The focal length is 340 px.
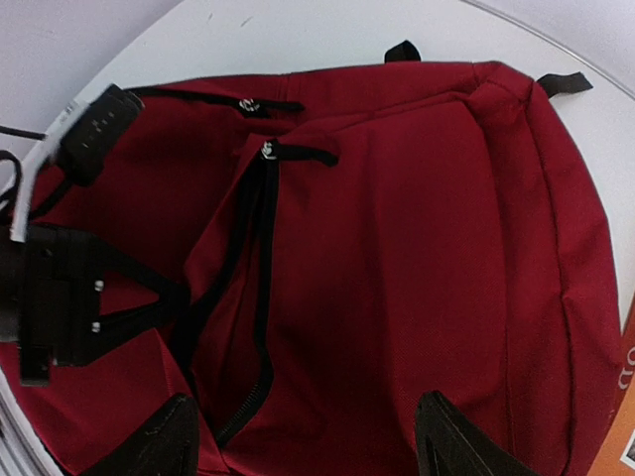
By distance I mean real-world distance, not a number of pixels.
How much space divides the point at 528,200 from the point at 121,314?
24.0 cm

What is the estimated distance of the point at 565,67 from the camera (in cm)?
27.9

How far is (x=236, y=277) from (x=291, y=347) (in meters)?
0.05

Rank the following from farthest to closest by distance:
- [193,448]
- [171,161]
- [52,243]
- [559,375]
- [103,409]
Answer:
[171,161] → [103,409] → [559,375] → [52,243] → [193,448]

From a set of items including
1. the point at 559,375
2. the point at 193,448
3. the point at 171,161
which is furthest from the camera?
the point at 171,161

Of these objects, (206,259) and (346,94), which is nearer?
(206,259)

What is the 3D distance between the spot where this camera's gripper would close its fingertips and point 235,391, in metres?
0.10

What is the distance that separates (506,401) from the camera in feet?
0.48

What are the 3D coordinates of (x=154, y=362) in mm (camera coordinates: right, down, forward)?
(-95, 76, 185)

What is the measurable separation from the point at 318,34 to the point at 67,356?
35.9 centimetres

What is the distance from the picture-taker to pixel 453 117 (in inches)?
7.55

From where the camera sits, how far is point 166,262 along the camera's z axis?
213mm

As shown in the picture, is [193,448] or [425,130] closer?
[193,448]

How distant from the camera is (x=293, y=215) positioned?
0.702 ft

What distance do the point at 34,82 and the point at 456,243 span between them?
20.13 inches

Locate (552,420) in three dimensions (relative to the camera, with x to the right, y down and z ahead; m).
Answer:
(0.128, 0.097, 0.132)

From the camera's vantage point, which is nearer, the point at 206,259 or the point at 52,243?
the point at 52,243

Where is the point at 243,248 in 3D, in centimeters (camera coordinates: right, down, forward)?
(-4.2, 0.6, 21.0)

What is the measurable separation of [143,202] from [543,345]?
10.34 inches

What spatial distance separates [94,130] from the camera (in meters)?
0.14

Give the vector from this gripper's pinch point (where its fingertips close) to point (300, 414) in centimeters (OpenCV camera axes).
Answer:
(-0.8, 4.5, 7.6)

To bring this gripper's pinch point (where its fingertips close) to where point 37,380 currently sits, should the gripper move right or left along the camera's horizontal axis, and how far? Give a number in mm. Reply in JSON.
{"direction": "left", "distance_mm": 112}

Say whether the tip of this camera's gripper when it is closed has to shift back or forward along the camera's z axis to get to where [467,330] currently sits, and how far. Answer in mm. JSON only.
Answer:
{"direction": "forward", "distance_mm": 66}

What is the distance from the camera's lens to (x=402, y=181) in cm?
19.4

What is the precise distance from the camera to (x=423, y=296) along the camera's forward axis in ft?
0.57

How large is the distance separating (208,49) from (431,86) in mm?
260

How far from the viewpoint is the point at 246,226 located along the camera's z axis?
21.0 cm
